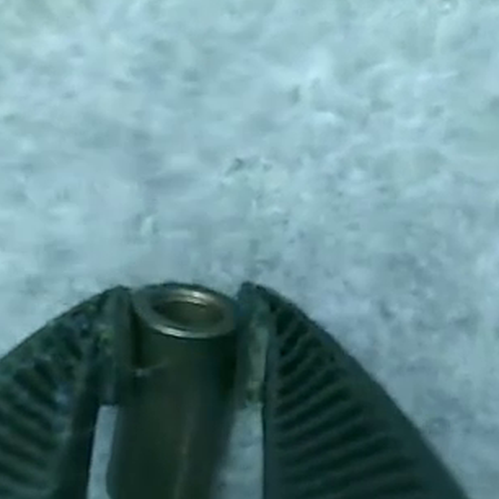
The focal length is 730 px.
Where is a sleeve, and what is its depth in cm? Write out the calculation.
Position in the image: (170, 436)
Edge pixels: (111, 397), (234, 410)
Apparent size = √((234 - 111)² + (410 - 397)²) = 124 px
Physical size ≈ 1.9 cm
Depth = focal length × physical size / apparent size = 730 × 1.9 / 124 = 11.2 cm
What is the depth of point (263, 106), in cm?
10.9
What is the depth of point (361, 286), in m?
0.113
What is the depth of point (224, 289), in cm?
11.9
